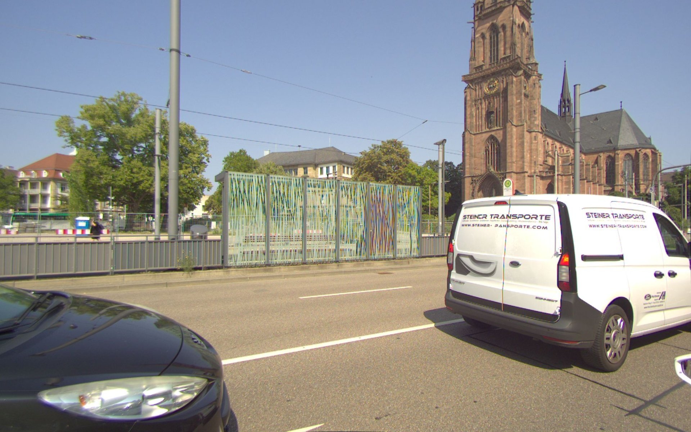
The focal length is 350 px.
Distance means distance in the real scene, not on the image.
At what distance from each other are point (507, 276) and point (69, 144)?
2614 inches

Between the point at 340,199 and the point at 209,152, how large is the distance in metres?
55.8

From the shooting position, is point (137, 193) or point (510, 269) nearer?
point (510, 269)

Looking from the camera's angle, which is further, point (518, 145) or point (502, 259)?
point (518, 145)

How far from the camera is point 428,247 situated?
45.9ft

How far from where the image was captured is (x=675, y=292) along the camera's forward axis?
4506mm

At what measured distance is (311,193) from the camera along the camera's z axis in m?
11.4

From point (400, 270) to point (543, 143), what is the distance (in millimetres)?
78714

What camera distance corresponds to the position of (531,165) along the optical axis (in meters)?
74.7

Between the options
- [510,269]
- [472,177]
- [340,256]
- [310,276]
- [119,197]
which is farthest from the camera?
[472,177]

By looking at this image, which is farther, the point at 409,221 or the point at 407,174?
the point at 407,174

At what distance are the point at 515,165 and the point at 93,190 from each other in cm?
7267

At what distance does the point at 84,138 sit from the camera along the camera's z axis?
51076 mm

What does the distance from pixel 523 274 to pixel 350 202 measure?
8.74 meters

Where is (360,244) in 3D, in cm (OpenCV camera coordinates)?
(42, 88, 1235)

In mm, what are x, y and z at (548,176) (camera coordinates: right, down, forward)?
(42360, -8614, 74966)

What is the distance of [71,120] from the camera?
50.9 meters

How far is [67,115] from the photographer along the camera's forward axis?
51.6 metres

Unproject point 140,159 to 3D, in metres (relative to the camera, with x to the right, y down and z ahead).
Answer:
(-31.20, -8.59, 53.35)

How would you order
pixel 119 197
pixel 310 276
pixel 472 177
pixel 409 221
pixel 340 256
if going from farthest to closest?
pixel 472 177 > pixel 119 197 > pixel 409 221 > pixel 340 256 > pixel 310 276

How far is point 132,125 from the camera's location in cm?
5126

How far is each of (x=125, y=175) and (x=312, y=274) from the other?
50.2 meters

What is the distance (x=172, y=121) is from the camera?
31.1ft
